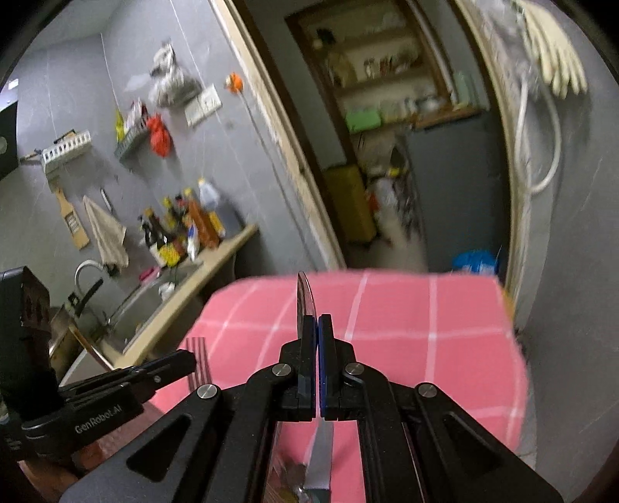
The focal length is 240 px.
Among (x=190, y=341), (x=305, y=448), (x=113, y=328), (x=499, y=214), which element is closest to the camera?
(x=305, y=448)

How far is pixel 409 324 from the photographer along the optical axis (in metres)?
0.262

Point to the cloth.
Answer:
(406, 329)

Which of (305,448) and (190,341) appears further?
(190,341)

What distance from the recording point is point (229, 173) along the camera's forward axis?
30.83 inches

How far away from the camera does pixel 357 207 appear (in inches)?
63.03

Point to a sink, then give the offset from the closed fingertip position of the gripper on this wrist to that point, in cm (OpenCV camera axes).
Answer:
[143,305], offset (-68.5, 14.6, 65.3)

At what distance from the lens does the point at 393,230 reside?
1637 millimetres

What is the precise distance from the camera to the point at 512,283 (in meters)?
0.682

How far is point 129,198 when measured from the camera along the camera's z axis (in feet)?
2.795

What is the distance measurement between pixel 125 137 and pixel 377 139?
1736 mm

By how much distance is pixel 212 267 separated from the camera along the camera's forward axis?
26.62 inches

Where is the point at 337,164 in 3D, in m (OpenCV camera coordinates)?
(0.211, -0.770, 1.786)

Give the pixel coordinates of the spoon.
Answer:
(304, 297)

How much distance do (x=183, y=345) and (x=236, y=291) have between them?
0.153 metres

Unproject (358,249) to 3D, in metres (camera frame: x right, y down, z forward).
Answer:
(0.367, -0.089, 1.853)

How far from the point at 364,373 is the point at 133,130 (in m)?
1.093

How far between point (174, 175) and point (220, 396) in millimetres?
1064

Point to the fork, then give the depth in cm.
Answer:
(197,346), 35.5 cm

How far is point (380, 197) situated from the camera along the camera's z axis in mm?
1549

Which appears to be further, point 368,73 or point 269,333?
point 368,73
